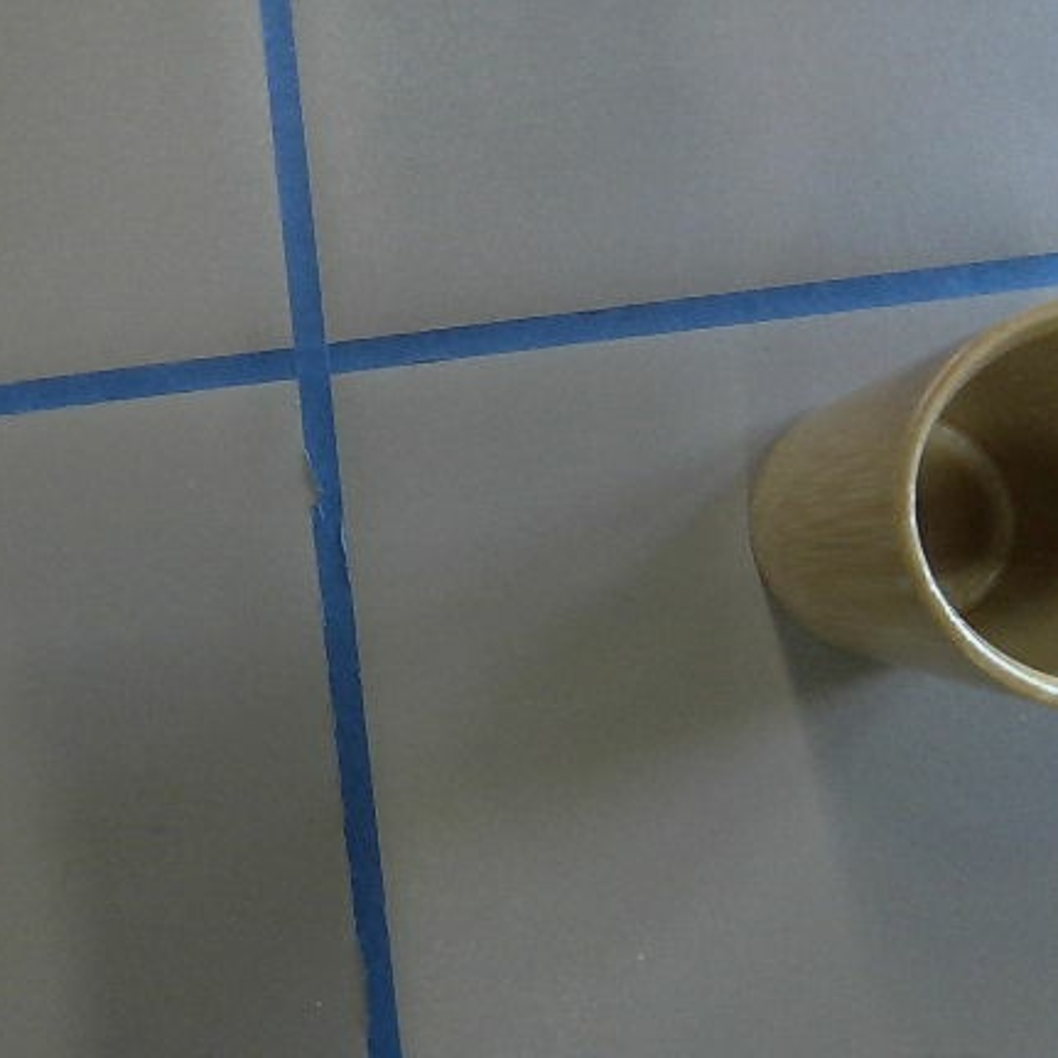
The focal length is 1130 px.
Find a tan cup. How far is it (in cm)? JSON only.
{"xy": [1051, 506], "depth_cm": 32.0}
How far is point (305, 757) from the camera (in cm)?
35.1
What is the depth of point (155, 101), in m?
0.365
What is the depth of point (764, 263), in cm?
35.7
